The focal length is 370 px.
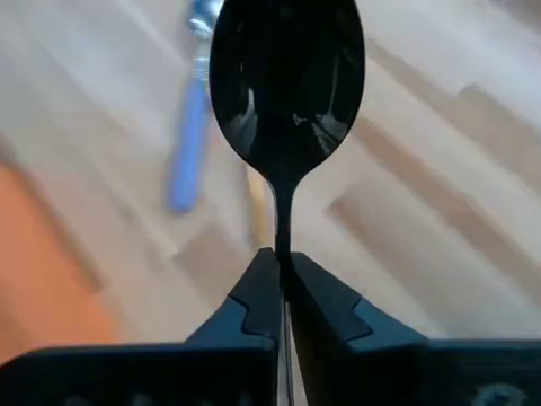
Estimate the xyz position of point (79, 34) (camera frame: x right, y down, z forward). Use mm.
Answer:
(-146, -129, 271)

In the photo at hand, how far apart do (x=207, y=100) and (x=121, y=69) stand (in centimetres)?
7.4

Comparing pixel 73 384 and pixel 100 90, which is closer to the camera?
pixel 73 384

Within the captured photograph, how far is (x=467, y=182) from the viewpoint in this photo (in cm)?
20.9

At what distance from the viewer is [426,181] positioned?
0.698 feet

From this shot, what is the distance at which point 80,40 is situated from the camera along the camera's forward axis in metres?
0.270

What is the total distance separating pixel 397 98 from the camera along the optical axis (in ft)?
0.730

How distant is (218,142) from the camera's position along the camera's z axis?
238mm

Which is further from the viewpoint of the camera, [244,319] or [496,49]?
[496,49]

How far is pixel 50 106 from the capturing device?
0.870ft

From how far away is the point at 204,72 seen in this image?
0.811 feet

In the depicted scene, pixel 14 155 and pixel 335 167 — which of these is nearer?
pixel 335 167

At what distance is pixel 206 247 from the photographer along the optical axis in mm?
228

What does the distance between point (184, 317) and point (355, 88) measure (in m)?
0.178

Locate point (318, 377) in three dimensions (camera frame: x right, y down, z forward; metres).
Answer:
(0.010, 0.035, 0.073)

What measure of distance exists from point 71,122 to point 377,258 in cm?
23.1

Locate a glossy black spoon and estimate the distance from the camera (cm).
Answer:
(285, 84), 9.7 cm

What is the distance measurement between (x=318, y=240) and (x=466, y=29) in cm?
15.4
